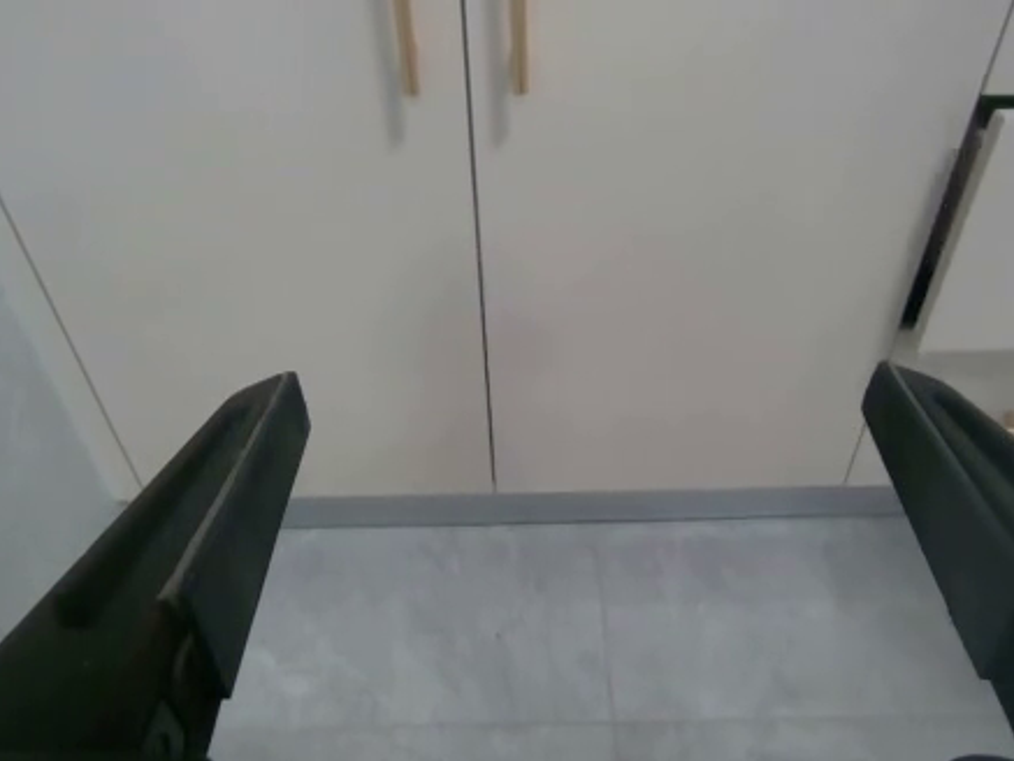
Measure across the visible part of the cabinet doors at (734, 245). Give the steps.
Actual size ~ 39.5 cm
Opposite edges: (481, 245), (922, 245)
Size in the image = 922 - 481 = 441 px
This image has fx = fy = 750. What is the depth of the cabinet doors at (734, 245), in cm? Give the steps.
Depth = focal length * actual size / size in the image = 750 * 39.5 / 441 = 67.2 cm
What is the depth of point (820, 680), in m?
0.794
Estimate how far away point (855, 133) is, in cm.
59.7
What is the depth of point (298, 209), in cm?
62.5
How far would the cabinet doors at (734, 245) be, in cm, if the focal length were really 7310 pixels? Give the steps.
Depth = focal length * actual size / size in the image = 7310 * 39.5 / 441 = 654.8 cm
